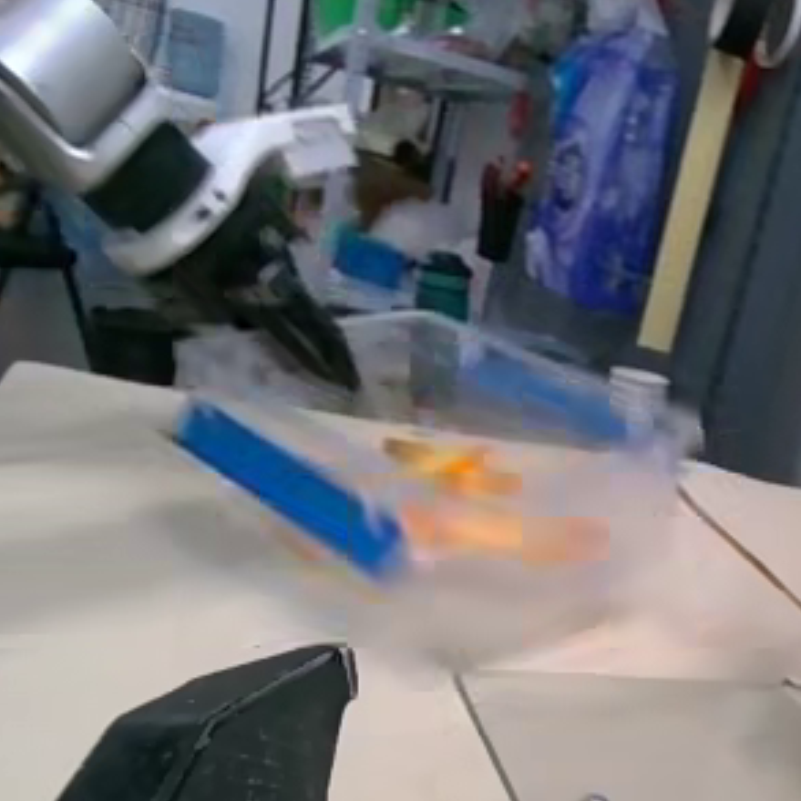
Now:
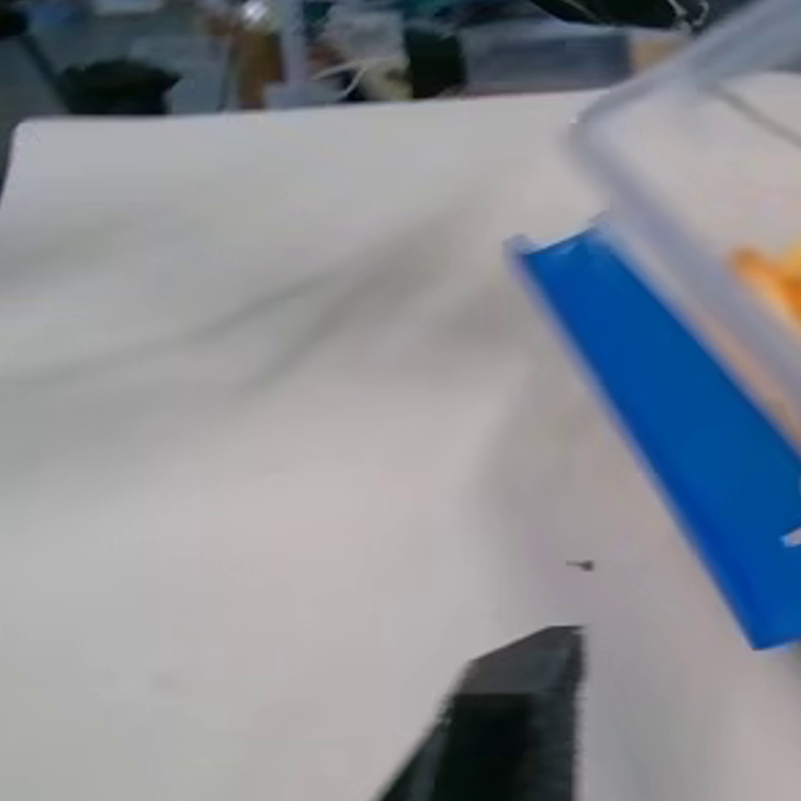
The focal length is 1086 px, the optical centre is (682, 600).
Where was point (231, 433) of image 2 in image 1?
[108, 697]
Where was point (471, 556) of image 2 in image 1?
out of view
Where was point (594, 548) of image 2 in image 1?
out of view
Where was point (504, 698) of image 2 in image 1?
on the gripper
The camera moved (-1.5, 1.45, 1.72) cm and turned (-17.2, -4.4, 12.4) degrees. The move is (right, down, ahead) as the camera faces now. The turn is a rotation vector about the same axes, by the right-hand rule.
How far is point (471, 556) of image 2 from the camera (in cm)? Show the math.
In image 1: out of view, so can't triangulate
Depth by eye ≈ 28.0 cm
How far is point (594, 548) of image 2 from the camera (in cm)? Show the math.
In image 1: out of view, so can't triangulate
Depth by eye ≈ 28.4 cm
